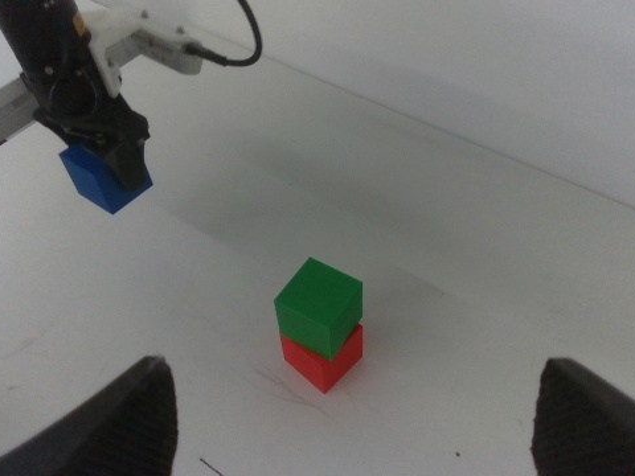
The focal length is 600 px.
Depth reading at the green cube near x=318, y=304? Give it in cm. Just the number.

45.3

Depth reading at the point at x=475, y=314? Give it in cm. Just the number.

55.9

Depth reading at the blue cube near x=101, y=184? Give it in cm. Just the number.

49.4

Depth reading at the point at x=347, y=78? Give it in cm. Just the number.

76.9

Depth reading at the red cube near x=326, y=357? Give it in cm. Just the number.

47.9

Depth reading at the point at x=187, y=253? Give it in cm. Just the number.

61.4

How far is the red cube near x=326, y=357 located from the green cube near x=318, y=304? Give it in cm. Just the number.

5.3

Estimate the distance between the camera and the point at x=90, y=298. Give it in cm. Just the number.

58.1

